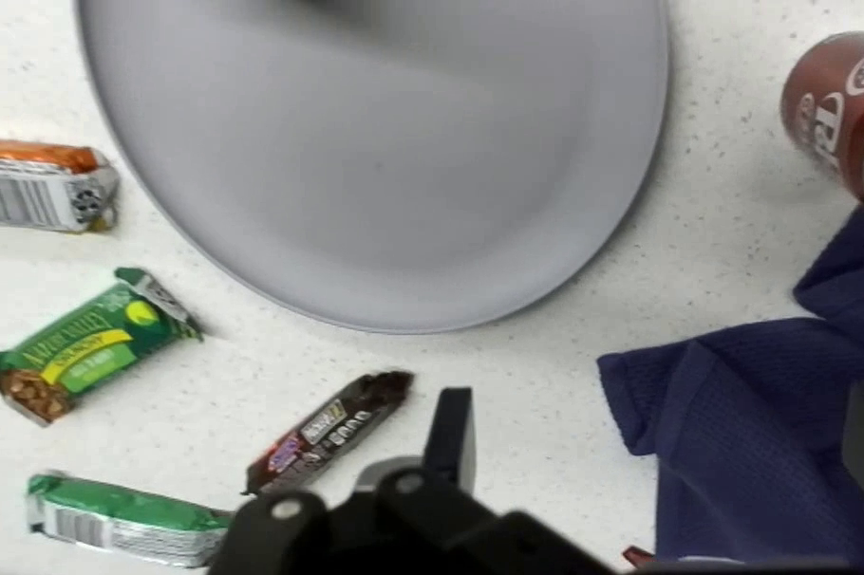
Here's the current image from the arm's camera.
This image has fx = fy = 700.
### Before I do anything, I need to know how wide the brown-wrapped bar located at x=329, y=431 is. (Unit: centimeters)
About 3.2 centimeters

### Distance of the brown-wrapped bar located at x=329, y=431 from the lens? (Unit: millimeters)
About 407 millimeters

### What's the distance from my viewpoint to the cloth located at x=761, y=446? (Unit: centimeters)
About 35.1 centimeters

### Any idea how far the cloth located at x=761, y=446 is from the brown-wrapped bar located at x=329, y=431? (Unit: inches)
About 9.5 inches

